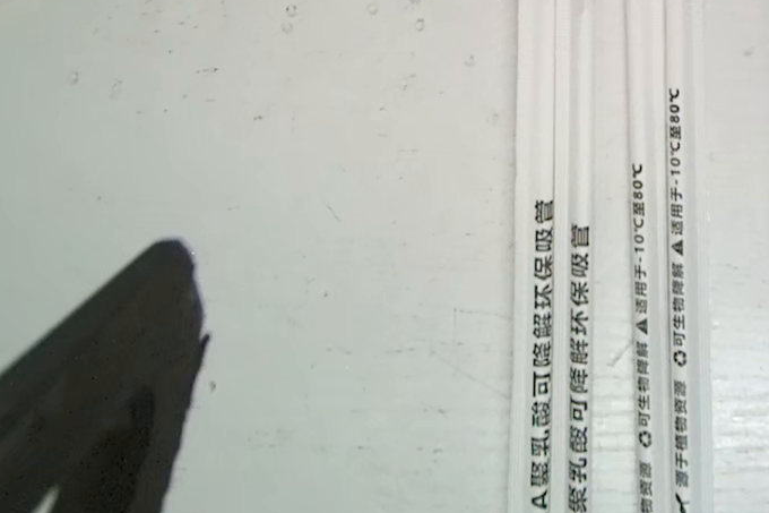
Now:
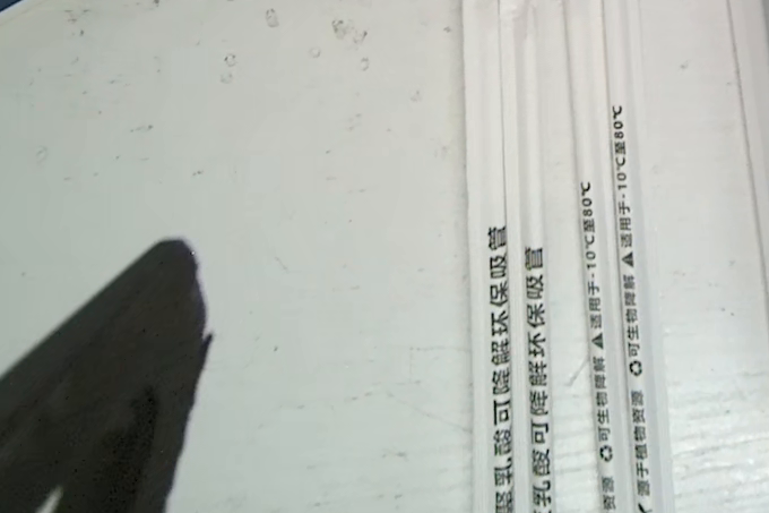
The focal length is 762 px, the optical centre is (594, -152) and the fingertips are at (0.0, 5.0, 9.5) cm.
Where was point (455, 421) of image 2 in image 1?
[495, 386]
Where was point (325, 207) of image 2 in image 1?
[376, 163]
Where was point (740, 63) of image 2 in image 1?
out of view
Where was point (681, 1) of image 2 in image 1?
out of view
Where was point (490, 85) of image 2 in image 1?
[544, 56]
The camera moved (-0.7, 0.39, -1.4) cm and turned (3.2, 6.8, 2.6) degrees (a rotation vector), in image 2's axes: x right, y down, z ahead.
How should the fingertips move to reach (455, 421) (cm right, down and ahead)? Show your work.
In image 1: (495, 386)
Lens distortion: small
With the camera's turn undone = (495, 386) rotated by (-3.2, -6.8, -2.6) degrees = (422, 472)
Shift in y = 472 - 421 = 51 px
Pixels from centre = 472 - (-152) = 624 px
Depth = (focal length * move down - pixels from centre * move ahead) / shift = (762 * 0.39 - 624 * (-1.4)) / 51 = (297.18 - (-873.6)) / 51 = 1170.78 / 51 = 23.0 cm
Right of the camera: about -4.2 cm
Down from the camera: about 16.3 cm
From the fingertips = (right, down, depth) - fingertips = (-4.2, 16.3, 23.0) - (0.0, 5.0, 9.5) = (-4.2, 11.3, 13.5) cm
Between the fingers? no
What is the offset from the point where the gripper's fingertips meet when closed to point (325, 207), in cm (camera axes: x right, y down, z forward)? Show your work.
In image 1: (376, 163)
Lens distortion: small
With the camera's turn undone = (376, 163) rotated by (-3.2, -6.8, -2.6) degrees = (284, 241)
Shift in x = 284 - 325 = -41 px
Pixels from centre = 284 - 594 = -310 px
Depth = (focal length * move right - pixels from centre * move ahead) / shift = (762 * (-0.7) - (-310) * (-1.4)) / (-41) = (-533.4 - 434) / (-41) = -967.4 / (-41) = 23.6 cm
Right of the camera: about -8.3 cm
Down from the camera: about 10.4 cm
From the fingertips = (right, down, depth) - fingertips = (-8.3, 10.4, 23.6) - (0.0, 5.0, 9.5) = (-8.3, 5.4, 14.1) cm
Between the fingers? no
